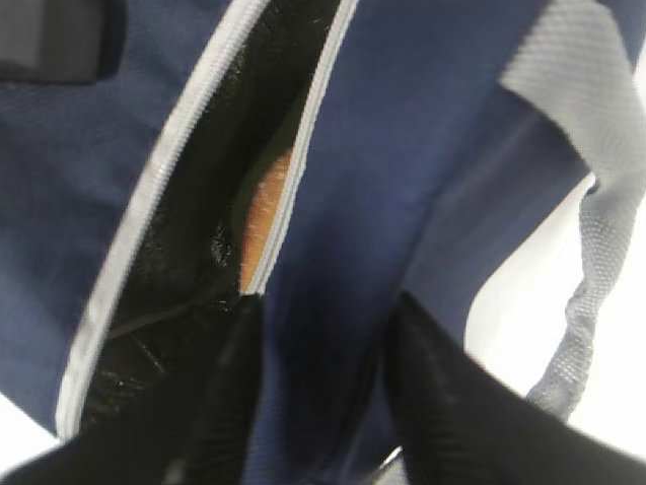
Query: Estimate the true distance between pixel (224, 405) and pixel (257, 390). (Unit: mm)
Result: roughly 25 mm
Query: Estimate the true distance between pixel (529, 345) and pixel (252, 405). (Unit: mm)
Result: roughly 228 mm
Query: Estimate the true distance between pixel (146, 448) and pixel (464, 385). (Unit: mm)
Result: roughly 48 mm
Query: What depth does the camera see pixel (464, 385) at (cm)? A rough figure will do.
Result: roughly 8 cm
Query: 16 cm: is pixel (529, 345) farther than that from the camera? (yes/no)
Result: yes
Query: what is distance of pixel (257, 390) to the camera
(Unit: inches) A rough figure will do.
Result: roughly 4 in
